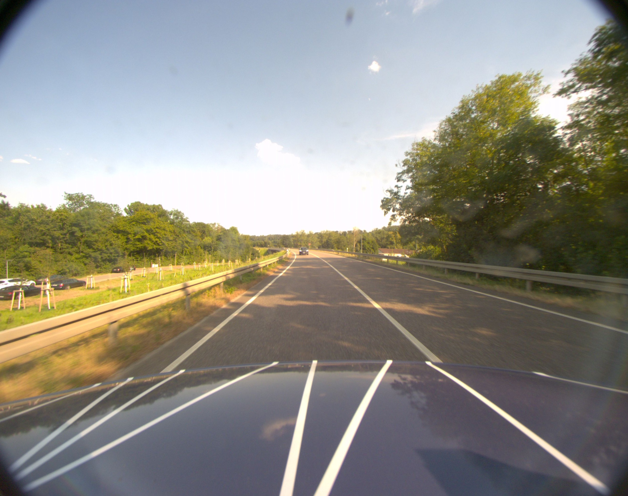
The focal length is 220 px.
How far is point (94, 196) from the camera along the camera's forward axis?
6856cm

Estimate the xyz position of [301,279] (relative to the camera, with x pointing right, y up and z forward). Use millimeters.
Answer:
(-715, -1498, 11288)

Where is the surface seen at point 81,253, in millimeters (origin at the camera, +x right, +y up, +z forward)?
(-48532, -543, 45690)

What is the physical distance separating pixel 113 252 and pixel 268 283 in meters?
59.4

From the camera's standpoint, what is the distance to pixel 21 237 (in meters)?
38.8

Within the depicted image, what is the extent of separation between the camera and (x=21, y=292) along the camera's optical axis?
21.0m

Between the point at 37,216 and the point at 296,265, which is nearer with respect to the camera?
the point at 296,265

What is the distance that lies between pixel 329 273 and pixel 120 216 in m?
81.7

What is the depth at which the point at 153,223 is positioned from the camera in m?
64.9

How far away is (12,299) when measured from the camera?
992 inches

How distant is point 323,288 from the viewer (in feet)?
29.0

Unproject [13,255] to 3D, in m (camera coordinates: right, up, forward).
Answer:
(-45.04, -0.79, 32.89)

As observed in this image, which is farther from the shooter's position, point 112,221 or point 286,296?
point 112,221

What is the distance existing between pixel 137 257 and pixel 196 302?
7790 cm

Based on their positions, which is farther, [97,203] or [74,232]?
[97,203]

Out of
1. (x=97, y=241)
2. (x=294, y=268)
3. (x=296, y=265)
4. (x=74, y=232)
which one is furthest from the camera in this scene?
(x=97, y=241)

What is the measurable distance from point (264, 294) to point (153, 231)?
7375 centimetres

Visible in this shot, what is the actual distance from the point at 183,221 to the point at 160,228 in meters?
10.1

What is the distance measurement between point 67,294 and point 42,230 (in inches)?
823

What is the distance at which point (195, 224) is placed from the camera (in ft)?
261

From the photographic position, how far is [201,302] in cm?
665

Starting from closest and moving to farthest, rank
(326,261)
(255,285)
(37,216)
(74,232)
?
(255,285) → (326,261) → (37,216) → (74,232)

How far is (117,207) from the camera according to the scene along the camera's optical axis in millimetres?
68072
